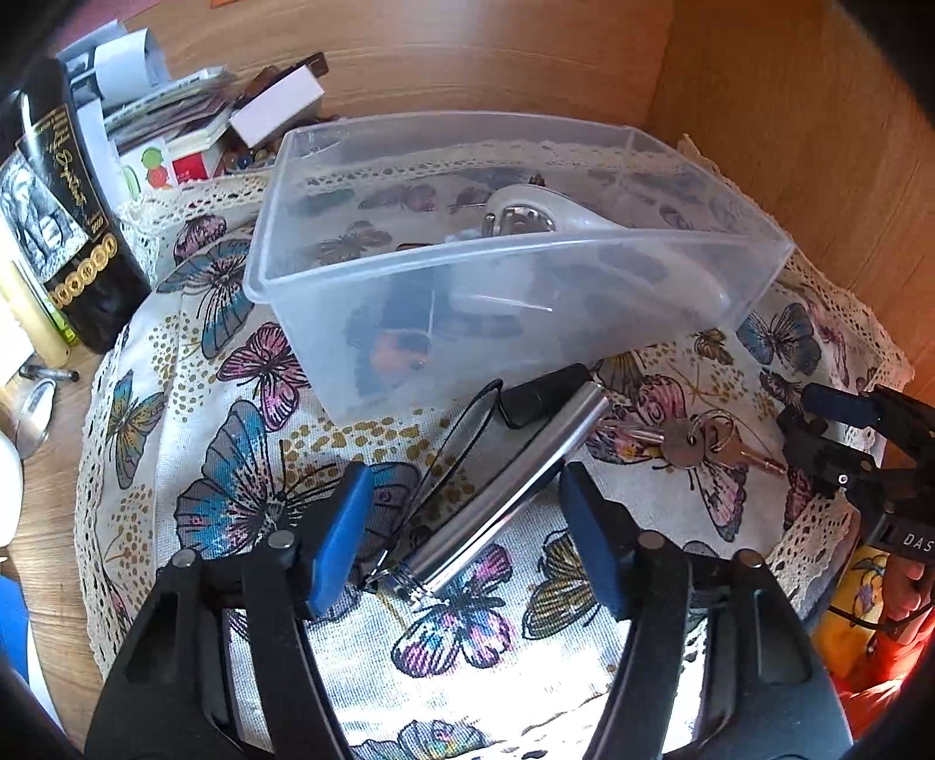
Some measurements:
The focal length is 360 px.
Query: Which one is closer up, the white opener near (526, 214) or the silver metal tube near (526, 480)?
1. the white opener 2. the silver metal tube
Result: 2
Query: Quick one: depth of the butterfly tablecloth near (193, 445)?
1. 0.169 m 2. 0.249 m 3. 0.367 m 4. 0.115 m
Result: 4
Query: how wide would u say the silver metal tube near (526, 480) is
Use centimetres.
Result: 1.3 cm
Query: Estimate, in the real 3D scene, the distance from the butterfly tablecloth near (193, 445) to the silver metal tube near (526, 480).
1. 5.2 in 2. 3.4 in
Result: 1
